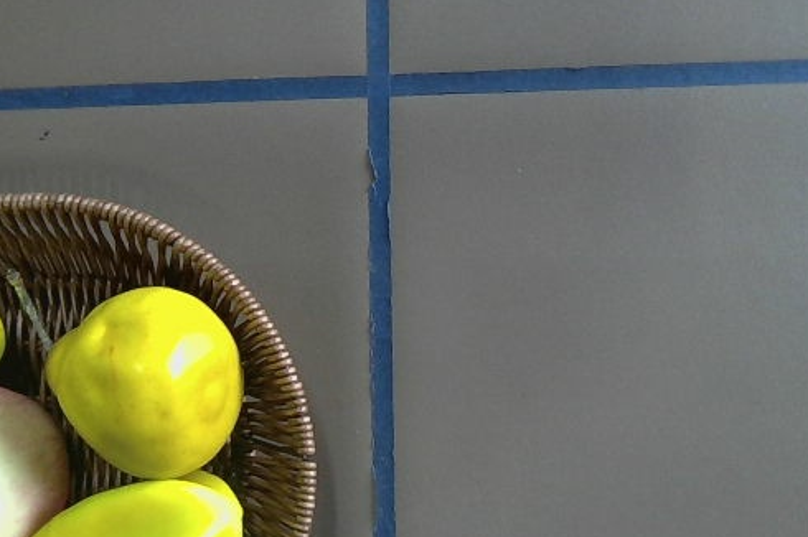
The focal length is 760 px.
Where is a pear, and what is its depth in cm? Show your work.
Location: (147, 381)
Opposite edges: (92, 312), (217, 453)
Size in the image = √((217 - 92)² + (453 - 312)²) = 188 px
Actual size ≈ 7.3 cm
Distance = focal length · actual size / size in the image = 760 · 7.3 / 188 = 29.5 cm
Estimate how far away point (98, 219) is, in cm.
31.7
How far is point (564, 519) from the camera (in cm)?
35.1
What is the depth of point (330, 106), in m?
0.349
